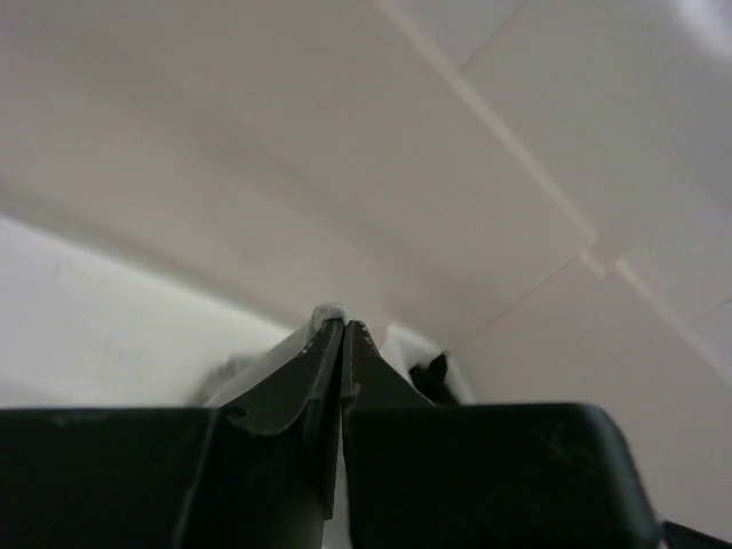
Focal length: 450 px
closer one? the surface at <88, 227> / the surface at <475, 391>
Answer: the surface at <88, 227>
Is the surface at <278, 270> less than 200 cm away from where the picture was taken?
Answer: yes
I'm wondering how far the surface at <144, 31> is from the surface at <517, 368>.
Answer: around 92 cm
